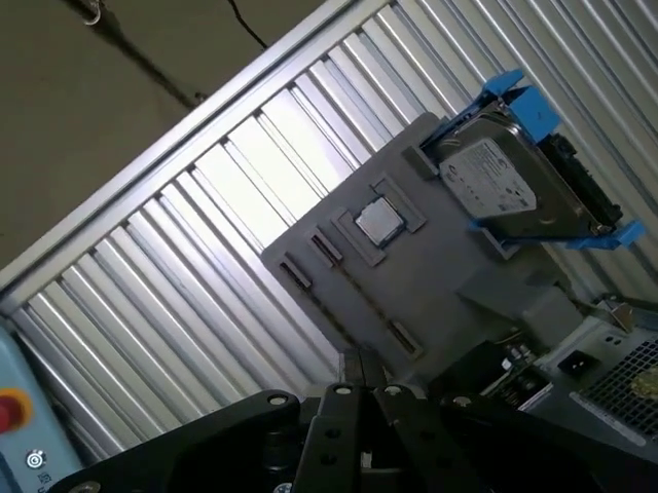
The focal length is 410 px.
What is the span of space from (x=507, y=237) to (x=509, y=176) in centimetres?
8.8

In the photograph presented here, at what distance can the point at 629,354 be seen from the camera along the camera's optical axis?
1.057 ft

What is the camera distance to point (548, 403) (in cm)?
31.8

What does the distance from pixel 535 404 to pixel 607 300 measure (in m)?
0.129

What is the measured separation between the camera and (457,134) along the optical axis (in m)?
0.281

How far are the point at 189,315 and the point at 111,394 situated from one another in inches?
4.23

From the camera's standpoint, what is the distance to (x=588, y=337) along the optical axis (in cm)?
37.1

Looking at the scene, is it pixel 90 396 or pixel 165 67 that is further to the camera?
pixel 165 67

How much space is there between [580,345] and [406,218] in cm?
20.0

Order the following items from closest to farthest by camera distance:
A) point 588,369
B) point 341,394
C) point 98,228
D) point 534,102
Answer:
1. point 341,394
2. point 534,102
3. point 588,369
4. point 98,228

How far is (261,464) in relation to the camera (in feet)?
0.351

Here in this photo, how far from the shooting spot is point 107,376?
1.236 feet

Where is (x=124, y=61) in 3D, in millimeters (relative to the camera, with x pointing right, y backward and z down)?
(-542, -1063, -504)

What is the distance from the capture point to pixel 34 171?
3.515 ft

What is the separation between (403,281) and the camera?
371 mm

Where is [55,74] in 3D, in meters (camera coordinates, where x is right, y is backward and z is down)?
(-0.724, -1.058, -0.467)

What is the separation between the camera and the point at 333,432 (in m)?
0.092

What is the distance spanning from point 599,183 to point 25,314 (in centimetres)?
55.1

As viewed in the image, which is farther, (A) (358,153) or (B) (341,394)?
(A) (358,153)

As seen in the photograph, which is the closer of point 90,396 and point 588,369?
point 588,369

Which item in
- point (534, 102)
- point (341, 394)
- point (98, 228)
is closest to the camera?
point (341, 394)

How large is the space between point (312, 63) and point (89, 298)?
0.974 ft

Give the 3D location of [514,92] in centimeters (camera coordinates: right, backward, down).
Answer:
(10.1, -22.1, -8.7)
